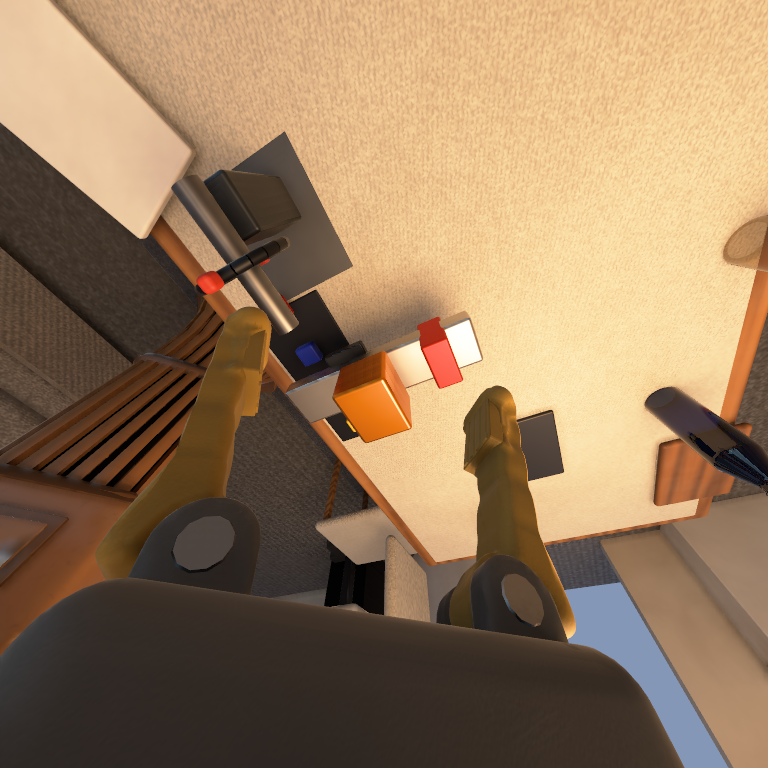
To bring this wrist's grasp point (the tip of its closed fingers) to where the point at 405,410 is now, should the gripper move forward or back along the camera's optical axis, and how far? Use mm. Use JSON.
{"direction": "forward", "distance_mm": 263}

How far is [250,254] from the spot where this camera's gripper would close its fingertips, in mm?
202

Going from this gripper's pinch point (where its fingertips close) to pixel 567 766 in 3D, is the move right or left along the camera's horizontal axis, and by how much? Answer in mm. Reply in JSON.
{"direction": "right", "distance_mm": 25}

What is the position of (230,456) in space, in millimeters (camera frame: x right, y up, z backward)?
(-41, -19, -74)

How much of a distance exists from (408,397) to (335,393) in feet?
0.420

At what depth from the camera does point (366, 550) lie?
1606 millimetres

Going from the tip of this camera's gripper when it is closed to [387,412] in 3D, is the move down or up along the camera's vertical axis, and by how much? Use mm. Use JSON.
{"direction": "down", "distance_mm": 45}

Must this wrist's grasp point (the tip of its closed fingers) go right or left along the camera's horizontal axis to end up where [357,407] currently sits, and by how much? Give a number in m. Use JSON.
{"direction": "left", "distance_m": 0.033}

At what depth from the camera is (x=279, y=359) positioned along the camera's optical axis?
585 millimetres

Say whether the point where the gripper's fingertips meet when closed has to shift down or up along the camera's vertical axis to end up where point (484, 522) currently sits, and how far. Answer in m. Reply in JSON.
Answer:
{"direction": "down", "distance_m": 0.049}

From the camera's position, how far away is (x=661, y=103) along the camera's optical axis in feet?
1.171

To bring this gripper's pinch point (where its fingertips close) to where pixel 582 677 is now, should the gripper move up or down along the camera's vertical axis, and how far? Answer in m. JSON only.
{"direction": "down", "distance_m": 0.048}

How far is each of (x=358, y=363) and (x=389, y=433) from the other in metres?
0.113

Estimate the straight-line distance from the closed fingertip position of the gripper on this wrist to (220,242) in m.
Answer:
0.249

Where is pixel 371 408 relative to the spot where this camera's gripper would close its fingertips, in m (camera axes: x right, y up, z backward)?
(-0.014, -0.039, -0.246)

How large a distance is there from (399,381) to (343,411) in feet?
0.328

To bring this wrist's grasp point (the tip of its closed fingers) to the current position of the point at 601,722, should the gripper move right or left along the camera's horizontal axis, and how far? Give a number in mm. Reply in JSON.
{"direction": "right", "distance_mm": 32}

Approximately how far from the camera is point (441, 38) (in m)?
0.331

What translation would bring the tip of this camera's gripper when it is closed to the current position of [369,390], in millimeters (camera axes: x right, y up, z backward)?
(-16, -14, -229)

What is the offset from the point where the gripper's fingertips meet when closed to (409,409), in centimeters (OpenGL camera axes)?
(4.2, -4.4, -29.0)
